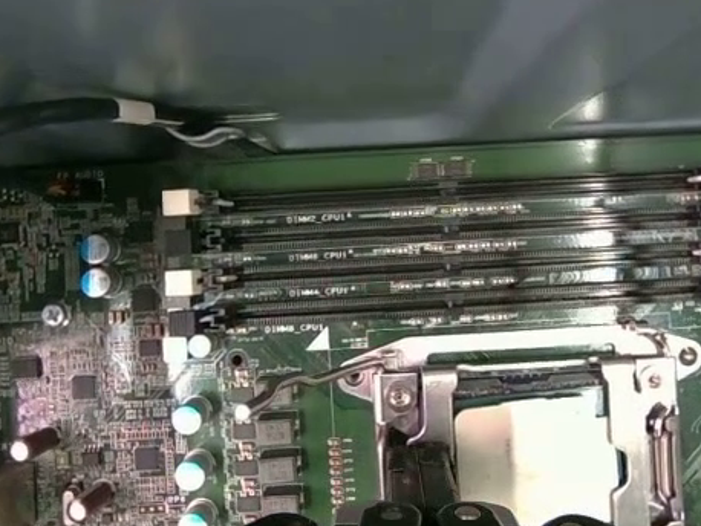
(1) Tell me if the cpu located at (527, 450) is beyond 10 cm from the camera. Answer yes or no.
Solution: yes
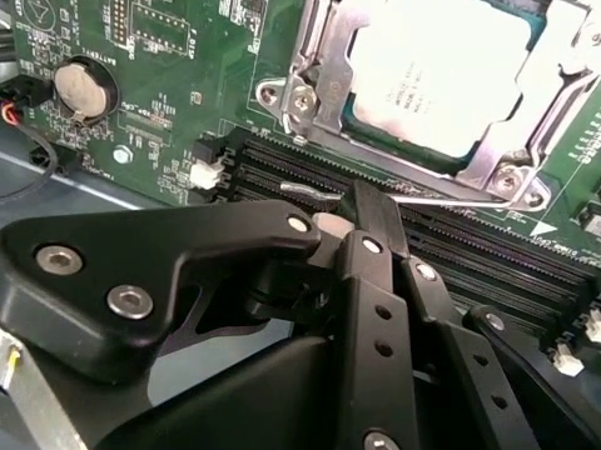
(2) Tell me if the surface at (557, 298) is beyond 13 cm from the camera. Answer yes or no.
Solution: yes
